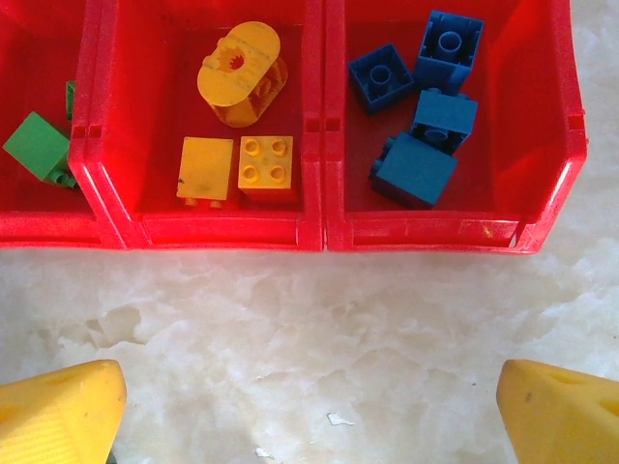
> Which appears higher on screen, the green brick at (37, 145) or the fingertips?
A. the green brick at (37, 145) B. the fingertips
A
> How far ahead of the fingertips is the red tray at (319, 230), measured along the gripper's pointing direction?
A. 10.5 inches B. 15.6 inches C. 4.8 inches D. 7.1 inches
C
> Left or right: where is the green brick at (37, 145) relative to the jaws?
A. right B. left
B
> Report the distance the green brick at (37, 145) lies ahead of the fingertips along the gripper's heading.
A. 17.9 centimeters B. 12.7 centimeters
A
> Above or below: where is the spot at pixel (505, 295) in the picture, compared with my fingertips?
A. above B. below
A
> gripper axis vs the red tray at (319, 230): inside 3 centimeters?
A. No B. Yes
B
